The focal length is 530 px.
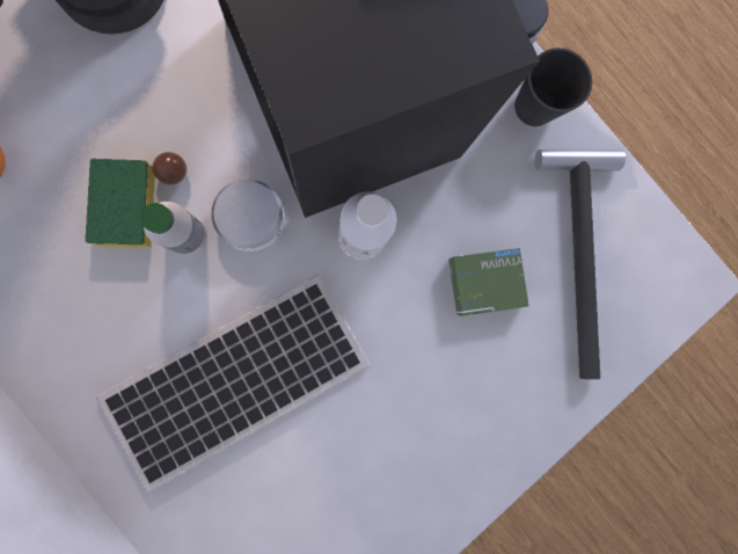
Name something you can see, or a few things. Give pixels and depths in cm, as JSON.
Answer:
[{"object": "sponge", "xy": [118, 202], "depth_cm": 62.3}, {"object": "hammer", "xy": [583, 241], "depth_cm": 67.0}, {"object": "can", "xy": [248, 214], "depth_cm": 63.0}, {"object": "cup", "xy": [553, 87], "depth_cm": 69.0}]

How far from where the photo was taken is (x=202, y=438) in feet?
2.056

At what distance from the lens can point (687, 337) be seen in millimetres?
695

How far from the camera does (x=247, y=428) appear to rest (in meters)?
0.632

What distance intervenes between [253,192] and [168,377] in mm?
242

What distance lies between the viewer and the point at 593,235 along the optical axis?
69.6 cm

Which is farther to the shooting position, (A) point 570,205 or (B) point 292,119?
(A) point 570,205

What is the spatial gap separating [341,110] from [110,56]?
422 mm

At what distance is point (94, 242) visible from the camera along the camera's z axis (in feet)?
2.027

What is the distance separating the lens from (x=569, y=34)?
139.6 cm

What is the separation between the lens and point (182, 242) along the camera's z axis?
0.584 meters

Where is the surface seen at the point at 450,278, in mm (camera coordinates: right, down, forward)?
(104, 2, 678)

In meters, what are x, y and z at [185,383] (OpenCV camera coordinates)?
(-0.217, 0.126, 0.627)

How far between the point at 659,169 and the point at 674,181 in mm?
50

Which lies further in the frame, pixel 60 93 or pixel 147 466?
pixel 60 93

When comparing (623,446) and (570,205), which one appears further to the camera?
(623,446)

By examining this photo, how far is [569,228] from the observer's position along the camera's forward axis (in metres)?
0.695

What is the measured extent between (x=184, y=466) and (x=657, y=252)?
0.657 meters
